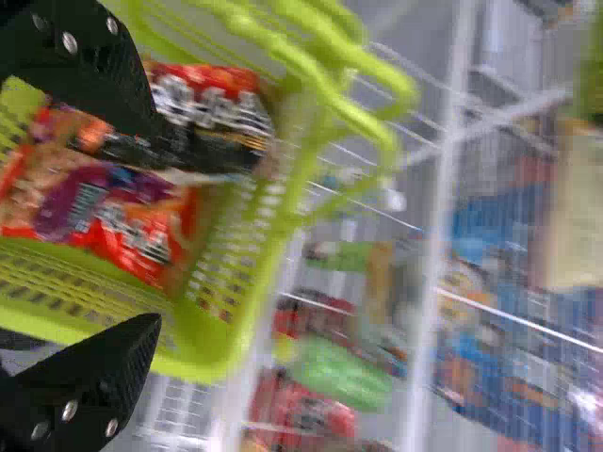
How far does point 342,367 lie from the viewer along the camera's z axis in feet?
1.45

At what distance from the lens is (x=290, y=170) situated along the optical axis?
1.107ft

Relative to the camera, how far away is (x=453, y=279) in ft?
1.42

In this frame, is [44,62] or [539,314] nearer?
[44,62]

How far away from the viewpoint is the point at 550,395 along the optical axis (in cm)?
34.0

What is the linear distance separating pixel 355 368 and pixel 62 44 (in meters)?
0.44

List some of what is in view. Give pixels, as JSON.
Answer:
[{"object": "red-purple packet", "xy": [105, 201]}]

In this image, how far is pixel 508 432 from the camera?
13.63 inches

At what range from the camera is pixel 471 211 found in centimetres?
46.9

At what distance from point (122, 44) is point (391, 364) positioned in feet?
1.46

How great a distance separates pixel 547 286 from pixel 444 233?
120 mm

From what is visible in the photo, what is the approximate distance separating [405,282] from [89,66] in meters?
0.43

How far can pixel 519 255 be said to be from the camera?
0.40 meters

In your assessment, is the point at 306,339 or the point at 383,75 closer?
the point at 383,75

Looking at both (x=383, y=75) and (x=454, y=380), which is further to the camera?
(x=454, y=380)

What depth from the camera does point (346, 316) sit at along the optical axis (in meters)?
0.54

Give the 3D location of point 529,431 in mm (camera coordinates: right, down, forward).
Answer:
(205, 192, 338)

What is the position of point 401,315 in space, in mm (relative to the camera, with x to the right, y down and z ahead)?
(118, 113, 454)
